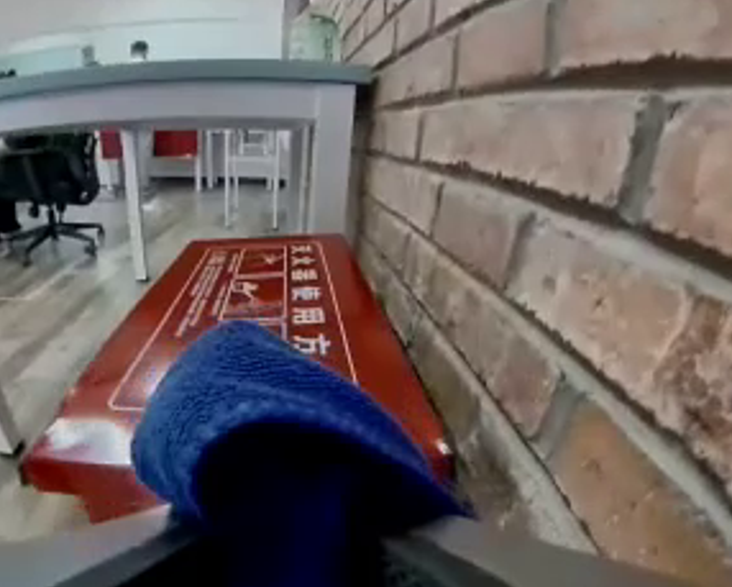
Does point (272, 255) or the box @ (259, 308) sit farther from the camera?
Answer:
point (272, 255)
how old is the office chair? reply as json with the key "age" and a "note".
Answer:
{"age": null, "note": "can't tell the chair's age from a photo"}
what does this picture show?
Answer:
a gripper's view of a blue cloth over a red box with white writing, next to a brick wall, with a table and a black office chair beyond.
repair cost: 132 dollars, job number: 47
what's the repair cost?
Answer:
the repair cost is 132 dollars.
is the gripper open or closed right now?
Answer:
looks partly open, around the cloth
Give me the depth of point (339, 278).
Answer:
33.1 centimeters
